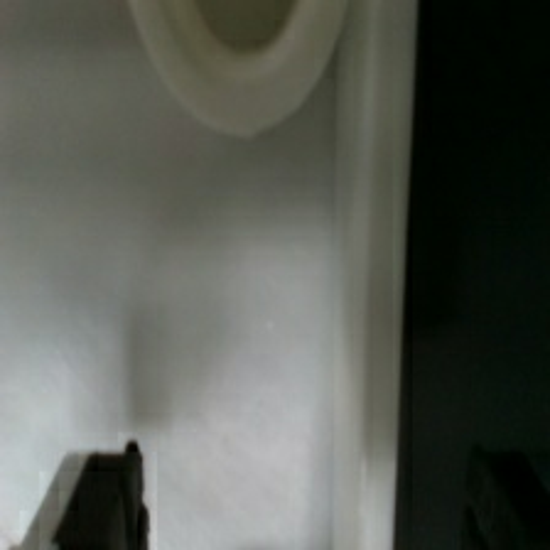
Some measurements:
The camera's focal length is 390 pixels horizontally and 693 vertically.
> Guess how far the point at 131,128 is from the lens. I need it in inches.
Roughly 3.4 inches from the viewpoint.
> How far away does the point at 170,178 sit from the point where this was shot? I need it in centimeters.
It's roughly 8.9 centimeters from the lens.
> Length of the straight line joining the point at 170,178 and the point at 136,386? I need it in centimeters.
Roughly 3.2 centimeters.
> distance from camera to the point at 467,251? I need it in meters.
0.099 meters from the camera.
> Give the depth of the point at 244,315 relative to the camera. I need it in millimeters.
97 millimeters or so.
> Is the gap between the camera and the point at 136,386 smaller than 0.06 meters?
Nope
